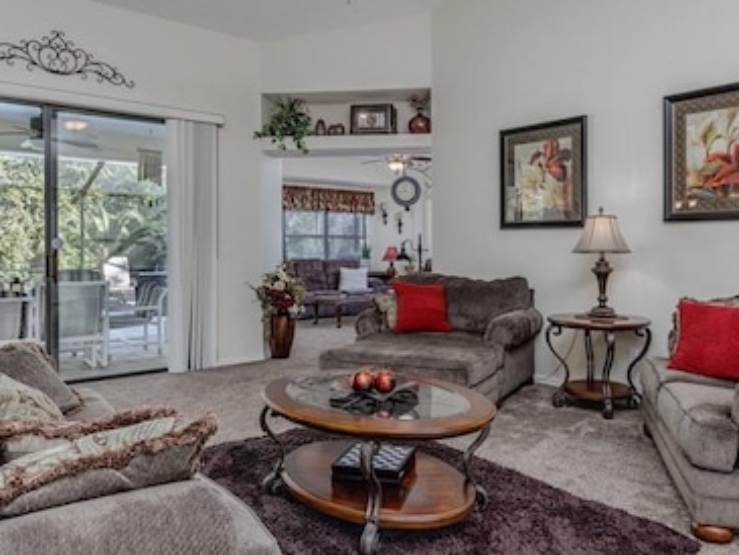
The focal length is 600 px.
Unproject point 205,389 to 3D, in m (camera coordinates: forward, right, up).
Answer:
(4.98, -1.27, -0.88)

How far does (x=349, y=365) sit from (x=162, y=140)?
3122 mm

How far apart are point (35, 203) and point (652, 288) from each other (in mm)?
4838

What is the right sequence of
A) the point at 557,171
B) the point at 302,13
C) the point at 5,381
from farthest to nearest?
the point at 302,13
the point at 557,171
the point at 5,381

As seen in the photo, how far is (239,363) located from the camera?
239 inches

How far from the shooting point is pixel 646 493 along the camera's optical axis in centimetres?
263

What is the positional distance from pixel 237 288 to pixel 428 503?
414 centimetres

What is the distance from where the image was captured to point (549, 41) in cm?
456

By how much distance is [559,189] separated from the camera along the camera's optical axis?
14.8 ft

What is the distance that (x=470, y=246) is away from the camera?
5.31 meters

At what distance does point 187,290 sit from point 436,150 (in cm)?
264

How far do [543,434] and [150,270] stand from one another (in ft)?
12.9

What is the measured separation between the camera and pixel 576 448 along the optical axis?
3.25 m

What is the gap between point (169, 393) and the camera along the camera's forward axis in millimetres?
4896

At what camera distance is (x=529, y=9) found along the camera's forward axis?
15.4 ft

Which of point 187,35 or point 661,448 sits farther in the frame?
point 187,35

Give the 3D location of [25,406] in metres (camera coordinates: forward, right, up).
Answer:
(1.85, -0.97, -0.36)

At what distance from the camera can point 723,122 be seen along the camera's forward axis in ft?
11.6

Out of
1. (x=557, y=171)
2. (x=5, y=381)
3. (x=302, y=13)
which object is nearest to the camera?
(x=5, y=381)

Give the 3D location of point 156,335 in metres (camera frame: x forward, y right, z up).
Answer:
(5.90, -1.96, -0.53)

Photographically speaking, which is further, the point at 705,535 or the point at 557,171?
the point at 557,171

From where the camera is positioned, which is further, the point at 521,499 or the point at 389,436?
the point at 521,499

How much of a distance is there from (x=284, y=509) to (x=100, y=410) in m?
0.86
